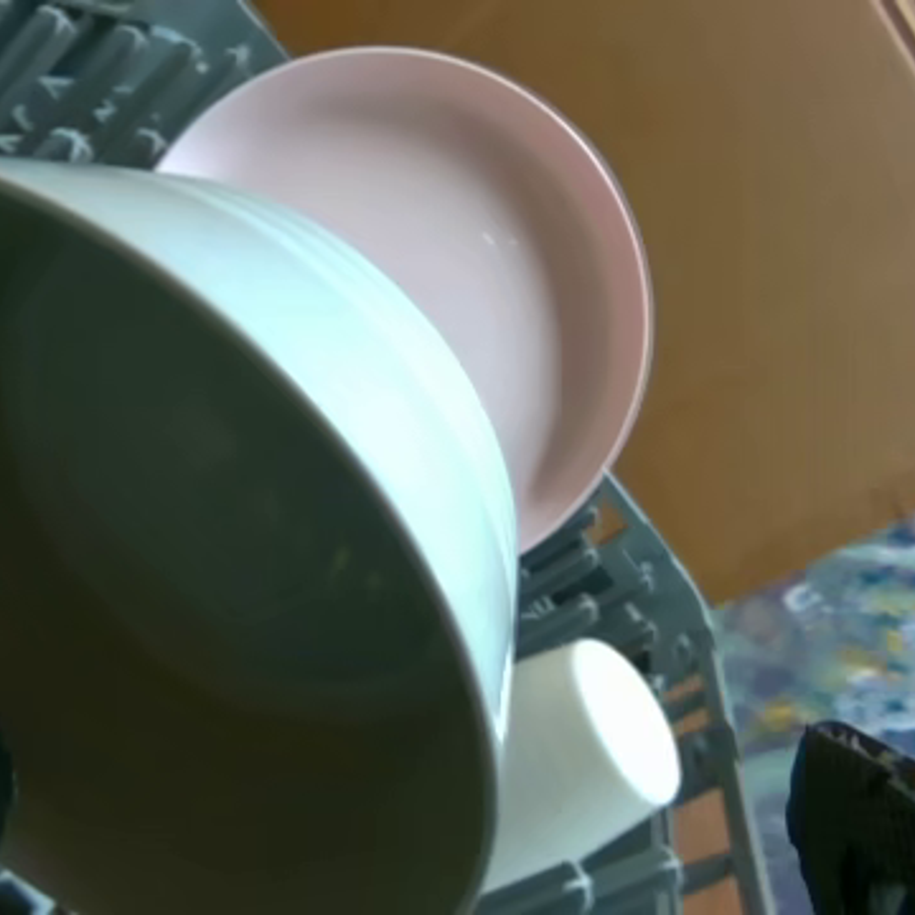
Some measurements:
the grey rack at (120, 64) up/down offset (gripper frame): 6.9 cm up
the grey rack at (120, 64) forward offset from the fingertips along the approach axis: 38.7 cm
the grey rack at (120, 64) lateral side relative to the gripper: Left
